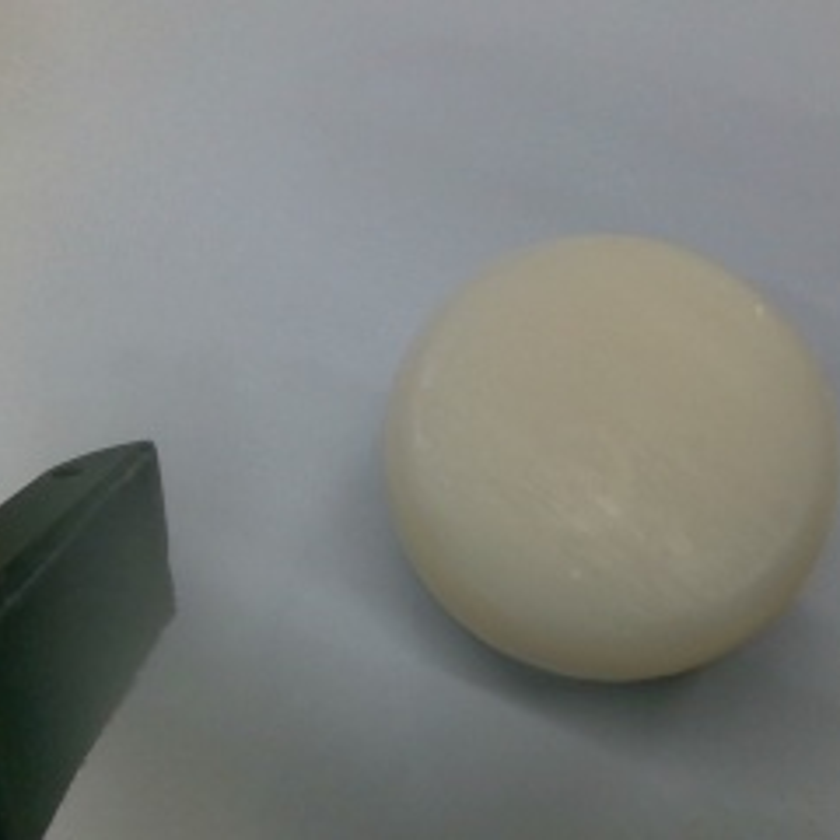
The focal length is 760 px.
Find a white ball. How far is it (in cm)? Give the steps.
Location: (614, 463)
Edges: (386, 458), (834, 458)
Size in pixels = 834 - 386 = 448 px
Real size: about 6.3 cm
Distance from the camera = focal length * real size / size in pixels = 760 * 6.3 / 448 = 10.7 cm
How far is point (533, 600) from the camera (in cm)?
10.0
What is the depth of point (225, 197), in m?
0.16
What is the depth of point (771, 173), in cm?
16.0
